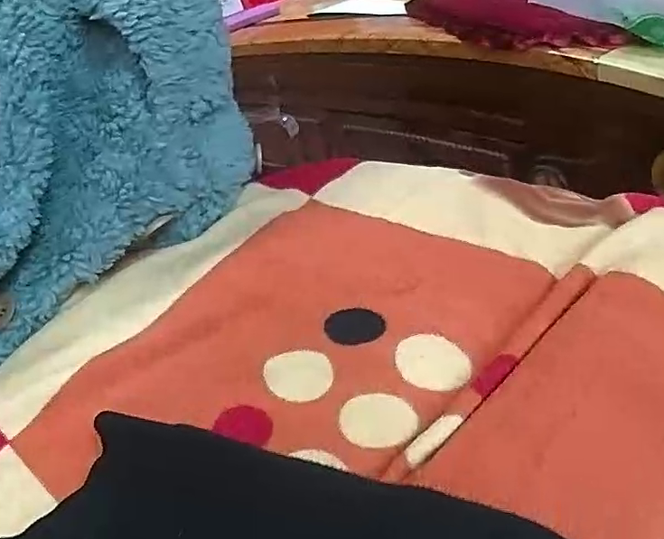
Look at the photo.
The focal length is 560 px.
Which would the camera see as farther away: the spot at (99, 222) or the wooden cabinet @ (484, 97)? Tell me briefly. The wooden cabinet @ (484, 97) is farther.
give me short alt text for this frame A fluffy blue item and a black item lie on a colorful blanket in front of dark wooden furniture.
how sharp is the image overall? a bit soft and grainy
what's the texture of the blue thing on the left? It's fluffy and shaggy, with a clumpy fleece-like pile.
